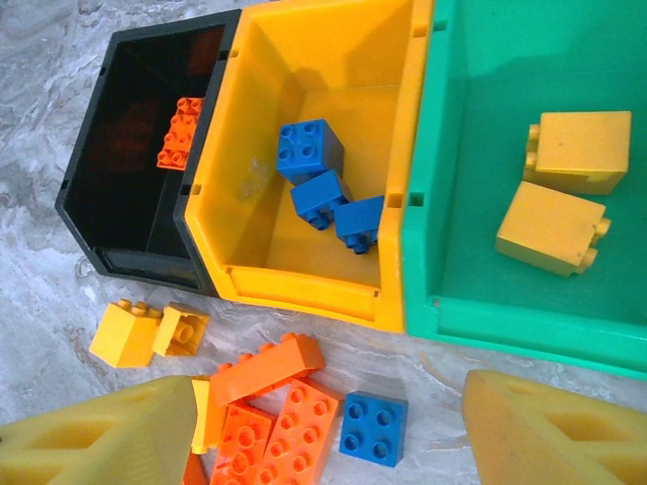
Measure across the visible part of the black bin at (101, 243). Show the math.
Physical size ~ 18.2 cm
Opposite edges: (133, 278), (155, 25)
Apparent size = sqrt((155 - 133)**2 + (278 - 25)**2) = 254 px
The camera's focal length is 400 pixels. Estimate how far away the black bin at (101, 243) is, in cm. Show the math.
Distance from the camera = focal length * physical size / apparent size = 400 * 18.2 / 254 = 28.7 cm
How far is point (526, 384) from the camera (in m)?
0.081
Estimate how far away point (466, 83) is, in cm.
24.4
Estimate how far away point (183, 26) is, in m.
0.266
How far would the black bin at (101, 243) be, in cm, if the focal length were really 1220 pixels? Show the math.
Distance from the camera = focal length * physical size / apparent size = 1220 * 18.2 / 254 = 87.4 cm
